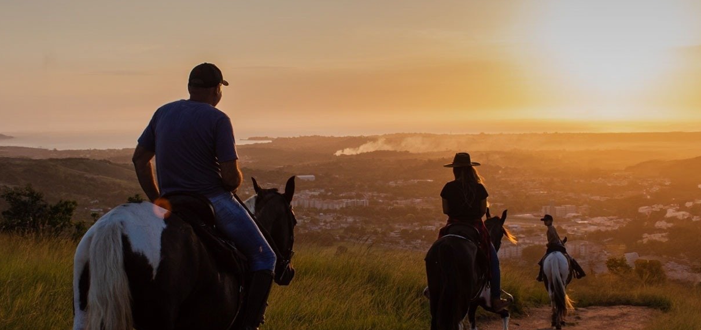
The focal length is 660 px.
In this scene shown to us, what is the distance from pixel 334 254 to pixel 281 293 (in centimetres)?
515

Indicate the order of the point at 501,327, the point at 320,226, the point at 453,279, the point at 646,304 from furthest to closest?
1. the point at 320,226
2. the point at 646,304
3. the point at 501,327
4. the point at 453,279

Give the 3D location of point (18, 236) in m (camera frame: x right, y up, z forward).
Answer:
(-6.12, -1.31, 11.55)

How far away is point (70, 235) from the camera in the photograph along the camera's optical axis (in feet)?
47.2

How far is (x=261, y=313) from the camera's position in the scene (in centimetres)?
501

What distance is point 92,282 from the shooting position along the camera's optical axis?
12.5ft

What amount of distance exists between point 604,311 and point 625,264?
542 inches

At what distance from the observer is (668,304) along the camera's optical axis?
17.1 metres

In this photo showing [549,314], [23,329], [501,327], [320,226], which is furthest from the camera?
[320,226]

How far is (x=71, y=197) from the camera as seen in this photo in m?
54.2

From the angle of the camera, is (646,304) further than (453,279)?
Yes

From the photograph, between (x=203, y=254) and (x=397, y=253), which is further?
(x=397, y=253)

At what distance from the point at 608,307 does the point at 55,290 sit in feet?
46.8

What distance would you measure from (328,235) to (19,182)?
31076 mm

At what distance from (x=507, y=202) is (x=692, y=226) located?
18764 millimetres

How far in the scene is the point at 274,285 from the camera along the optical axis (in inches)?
395

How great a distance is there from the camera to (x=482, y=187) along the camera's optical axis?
30.1 ft

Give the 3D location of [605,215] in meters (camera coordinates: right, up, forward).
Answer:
(27.45, -5.52, 74.26)

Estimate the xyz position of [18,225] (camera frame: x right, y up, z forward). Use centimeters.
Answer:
(-766, -139, 1449)

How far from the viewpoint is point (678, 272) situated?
43.8 meters

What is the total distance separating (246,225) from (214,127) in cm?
77

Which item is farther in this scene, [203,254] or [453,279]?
[453,279]

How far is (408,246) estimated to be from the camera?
4498 cm
